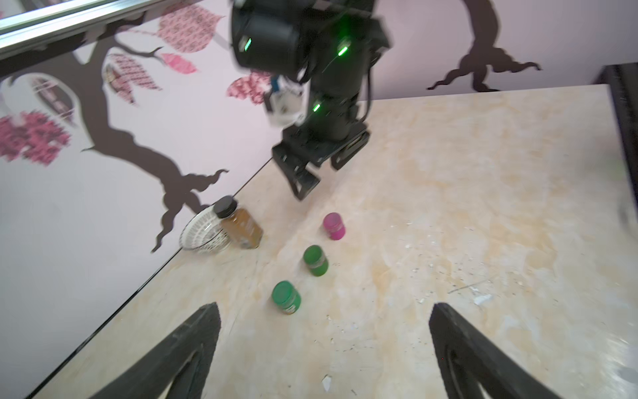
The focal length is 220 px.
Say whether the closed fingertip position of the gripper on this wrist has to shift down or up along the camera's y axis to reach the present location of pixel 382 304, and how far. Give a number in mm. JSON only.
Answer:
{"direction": "down", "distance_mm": 91}

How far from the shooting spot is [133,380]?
6.1cm

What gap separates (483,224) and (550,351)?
149 millimetres

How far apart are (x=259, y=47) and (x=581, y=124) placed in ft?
1.806

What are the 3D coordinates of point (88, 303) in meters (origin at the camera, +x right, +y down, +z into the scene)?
(-0.470, 0.213, 0.449)

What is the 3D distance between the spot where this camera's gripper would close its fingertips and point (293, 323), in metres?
0.261

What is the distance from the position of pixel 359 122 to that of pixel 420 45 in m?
0.512

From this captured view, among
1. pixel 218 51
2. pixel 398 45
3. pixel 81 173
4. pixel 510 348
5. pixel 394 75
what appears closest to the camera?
pixel 510 348

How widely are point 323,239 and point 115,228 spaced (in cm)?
44.1

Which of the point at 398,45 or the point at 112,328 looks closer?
the point at 112,328

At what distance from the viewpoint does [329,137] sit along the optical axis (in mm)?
259

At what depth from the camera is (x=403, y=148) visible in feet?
1.679

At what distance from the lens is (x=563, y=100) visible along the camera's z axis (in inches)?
17.71

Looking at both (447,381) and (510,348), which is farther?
(510,348)

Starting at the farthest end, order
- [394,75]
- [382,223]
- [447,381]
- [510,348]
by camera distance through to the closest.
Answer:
1. [394,75]
2. [382,223]
3. [510,348]
4. [447,381]

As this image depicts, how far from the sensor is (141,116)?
1.553 ft

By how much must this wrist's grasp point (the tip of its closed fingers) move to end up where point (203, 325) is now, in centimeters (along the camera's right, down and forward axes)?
(-4.6, -0.2, -0.9)

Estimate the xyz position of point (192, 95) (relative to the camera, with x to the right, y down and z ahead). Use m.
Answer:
(-0.314, -0.218, 0.543)

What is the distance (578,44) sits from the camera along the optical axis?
49.1 centimetres

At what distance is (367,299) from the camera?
308mm

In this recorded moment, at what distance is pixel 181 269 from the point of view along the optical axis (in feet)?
1.569

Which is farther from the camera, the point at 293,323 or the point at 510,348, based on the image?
the point at 293,323

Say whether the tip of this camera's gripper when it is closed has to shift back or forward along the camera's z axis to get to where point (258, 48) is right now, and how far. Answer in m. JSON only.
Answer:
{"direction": "forward", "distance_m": 0.103}

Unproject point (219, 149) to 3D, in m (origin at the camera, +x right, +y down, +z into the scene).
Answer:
(-0.280, -0.107, 0.611)

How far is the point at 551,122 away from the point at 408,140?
253mm

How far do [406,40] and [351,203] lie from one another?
1.674 feet

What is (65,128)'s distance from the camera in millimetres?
394
